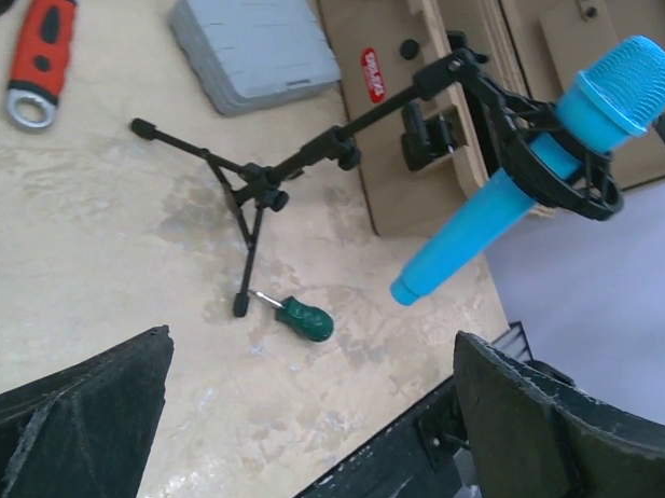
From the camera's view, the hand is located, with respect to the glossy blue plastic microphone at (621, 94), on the left.
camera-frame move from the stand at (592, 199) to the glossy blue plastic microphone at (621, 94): 0.008 m right, 0.055 m up and 0.014 m back
